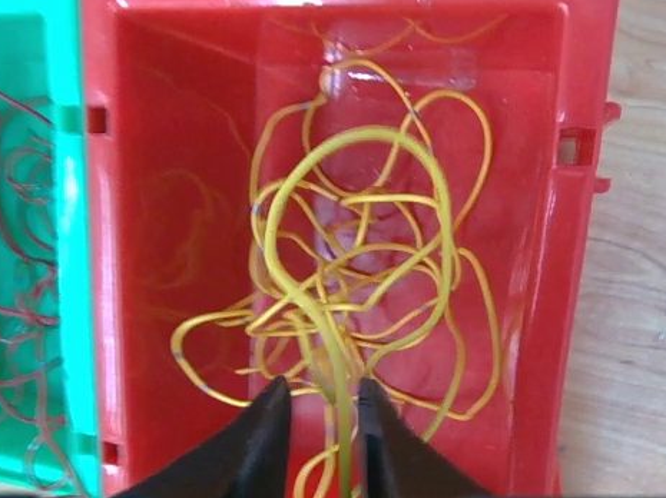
Which way to the red bin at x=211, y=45 from the tool tip, left or right? -> Left
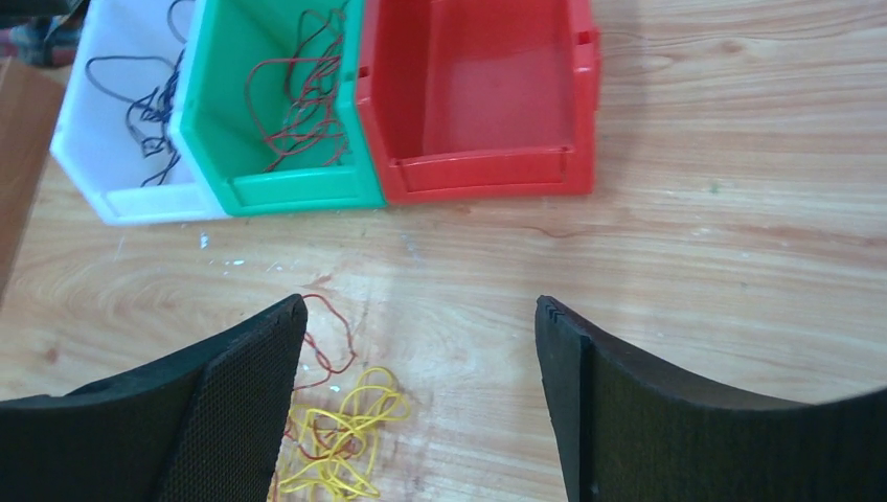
Which way to the white bin at x=131, y=28 from the tool tip, left or right? -> Left
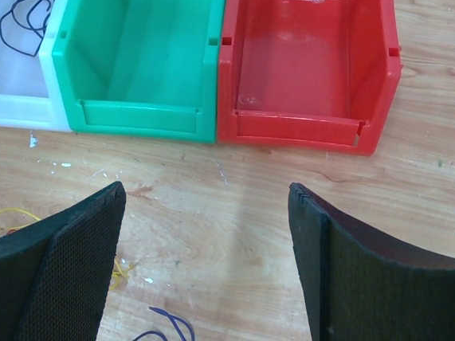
Which way to the green bin at x=135, y=49 from the tool tip, left or right? -> Left
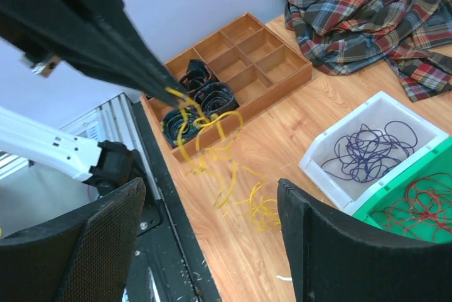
Which way to the white bin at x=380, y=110 from the tool tip, left or right? -> Right
